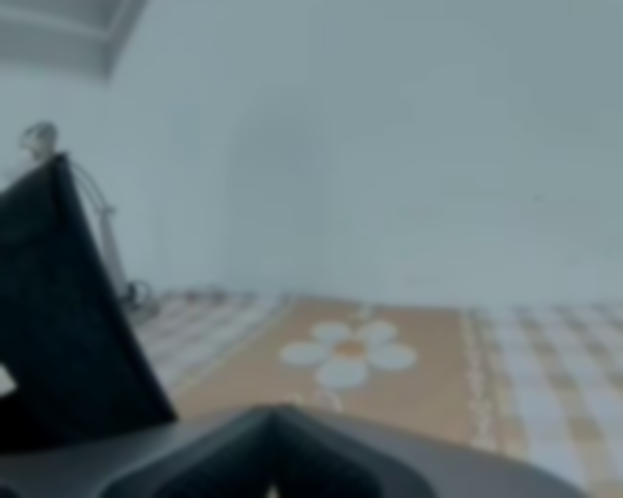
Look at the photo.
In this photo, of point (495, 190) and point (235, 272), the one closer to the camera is point (495, 190).
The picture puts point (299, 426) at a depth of 8.5 centimetres.
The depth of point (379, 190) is 50.2 centimetres.
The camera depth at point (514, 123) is 40.3 centimetres.
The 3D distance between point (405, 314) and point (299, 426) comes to 42.6 centimetres.
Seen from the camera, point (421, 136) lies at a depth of 46.1 centimetres.
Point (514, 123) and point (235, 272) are 61.2 centimetres apart.
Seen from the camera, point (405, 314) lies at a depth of 47.5 centimetres.
